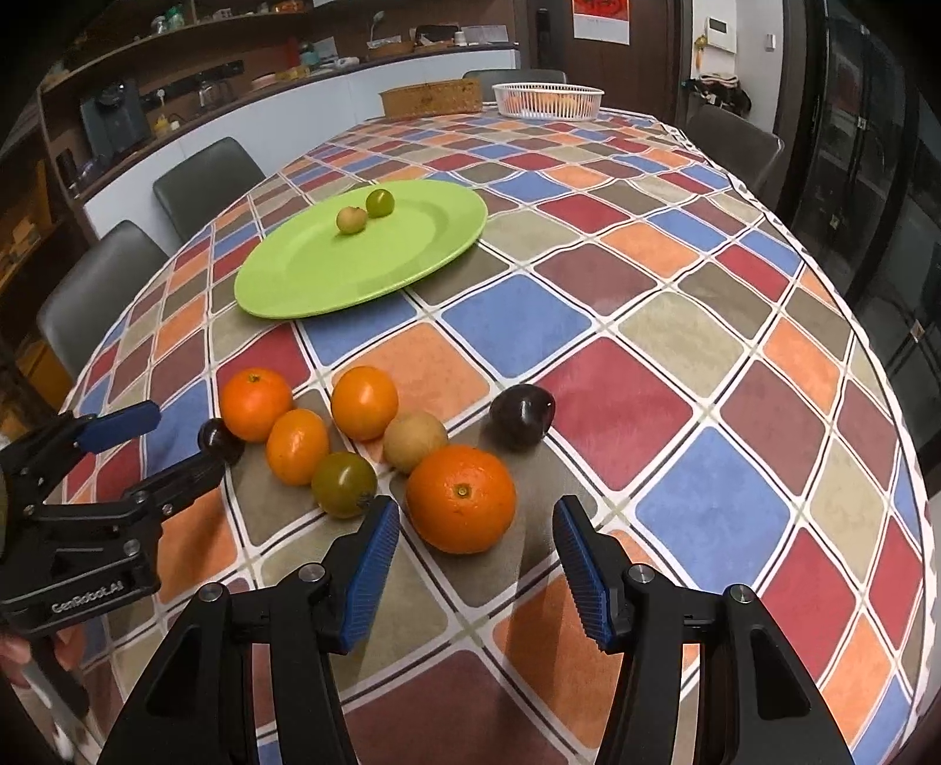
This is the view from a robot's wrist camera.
nearer the camera, the green plate or the large orange at x=459, y=492 ... the large orange
the wicker box at x=449, y=96 to the white basket at x=517, y=99 straight line ... 19.6 centimeters
the large orange at x=459, y=492 breadth ... 3.9 centimeters
the tan round fruit at x=416, y=434 to the green plate at x=309, y=269 dist ... 20.9 centimeters
nearer to lens (the tan round fruit at x=416, y=434 / the white basket) ... the tan round fruit
